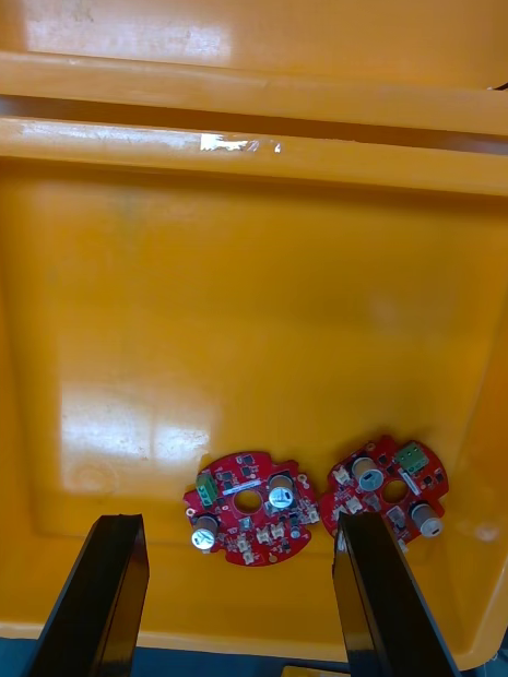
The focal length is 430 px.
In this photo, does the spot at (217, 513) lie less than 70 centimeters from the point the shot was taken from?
Yes.

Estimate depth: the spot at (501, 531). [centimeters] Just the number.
25.4

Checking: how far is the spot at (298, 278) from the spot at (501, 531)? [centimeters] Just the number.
18.9

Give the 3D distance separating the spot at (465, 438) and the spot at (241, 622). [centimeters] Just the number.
19.3

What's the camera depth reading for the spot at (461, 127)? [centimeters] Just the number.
16.1

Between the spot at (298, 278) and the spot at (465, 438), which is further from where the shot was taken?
spot at (465, 438)

